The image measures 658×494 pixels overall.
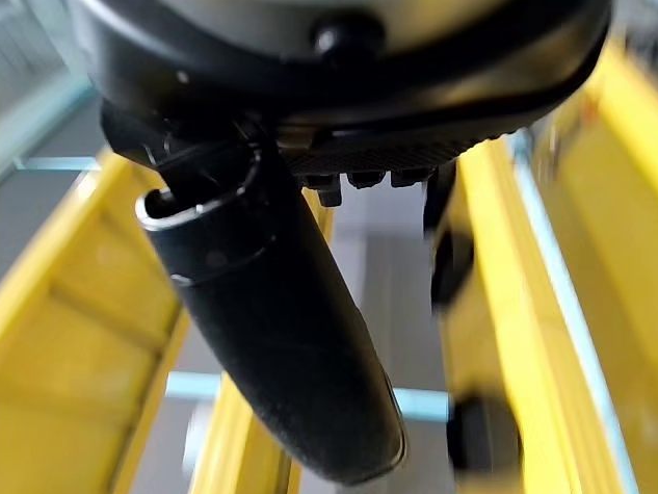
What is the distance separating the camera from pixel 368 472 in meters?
0.088

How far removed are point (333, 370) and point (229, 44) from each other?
65 millimetres

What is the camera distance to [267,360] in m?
0.066

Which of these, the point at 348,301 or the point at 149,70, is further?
the point at 348,301

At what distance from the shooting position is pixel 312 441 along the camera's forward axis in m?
0.079

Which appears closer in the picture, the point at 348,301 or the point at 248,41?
the point at 248,41

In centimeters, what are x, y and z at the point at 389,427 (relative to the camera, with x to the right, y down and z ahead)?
(1.7, 5.1, 8.6)

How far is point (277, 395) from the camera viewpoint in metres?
0.071

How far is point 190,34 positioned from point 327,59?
0.066 feet

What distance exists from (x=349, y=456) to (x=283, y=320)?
0.049 m

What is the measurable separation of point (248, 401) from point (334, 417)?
0.022m

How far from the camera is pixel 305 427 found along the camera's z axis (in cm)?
7.6

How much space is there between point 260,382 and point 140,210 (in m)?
0.044

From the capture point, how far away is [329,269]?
0.227 feet

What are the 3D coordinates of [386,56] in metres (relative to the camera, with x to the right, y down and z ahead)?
(0.009, -0.029, 0.049)

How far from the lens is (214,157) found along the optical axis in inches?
2.14

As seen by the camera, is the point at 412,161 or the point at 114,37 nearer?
the point at 114,37

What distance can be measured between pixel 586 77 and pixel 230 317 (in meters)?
0.081

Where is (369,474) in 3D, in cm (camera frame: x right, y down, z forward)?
(1.2, 6.7, 8.9)

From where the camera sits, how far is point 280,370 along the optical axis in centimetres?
6.8

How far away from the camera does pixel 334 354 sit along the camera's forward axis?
6.9 cm
